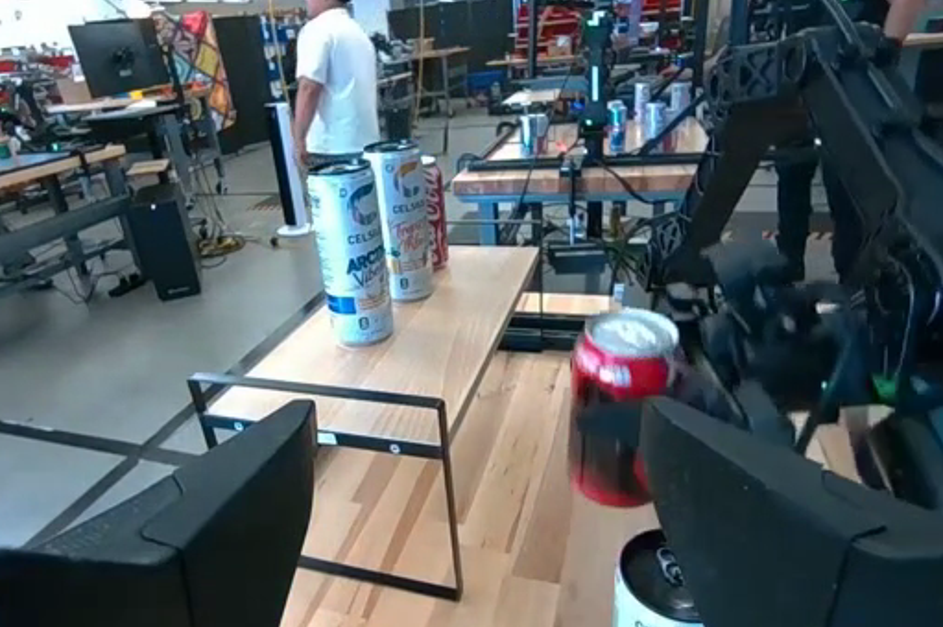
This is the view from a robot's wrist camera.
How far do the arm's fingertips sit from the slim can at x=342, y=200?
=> I estimate 39.7 centimeters.
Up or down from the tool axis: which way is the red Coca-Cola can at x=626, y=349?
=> It's down.
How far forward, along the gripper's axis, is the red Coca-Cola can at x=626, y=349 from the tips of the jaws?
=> 22.6 centimeters.
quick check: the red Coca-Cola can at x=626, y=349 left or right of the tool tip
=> right
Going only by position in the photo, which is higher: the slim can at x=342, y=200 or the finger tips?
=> In the photo, the slim can at x=342, y=200 appears higher than the finger tips.
